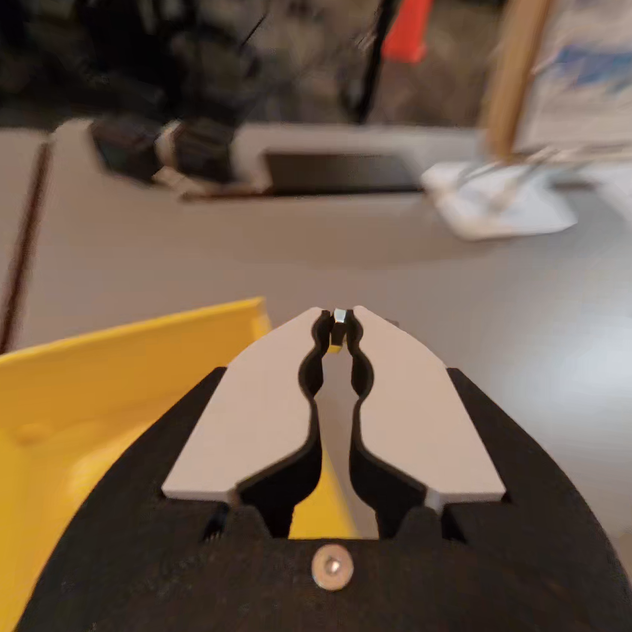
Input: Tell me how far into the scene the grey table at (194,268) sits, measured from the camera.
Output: 41.9 centimeters
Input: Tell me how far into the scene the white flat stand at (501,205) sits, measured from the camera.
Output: 55.6 centimeters
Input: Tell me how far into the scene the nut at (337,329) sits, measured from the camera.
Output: 13.4 centimeters
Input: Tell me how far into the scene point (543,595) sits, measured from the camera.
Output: 4.3 centimeters
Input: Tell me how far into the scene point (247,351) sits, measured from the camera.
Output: 10.1 centimeters
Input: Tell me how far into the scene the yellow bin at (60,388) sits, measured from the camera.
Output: 26.2 centimeters
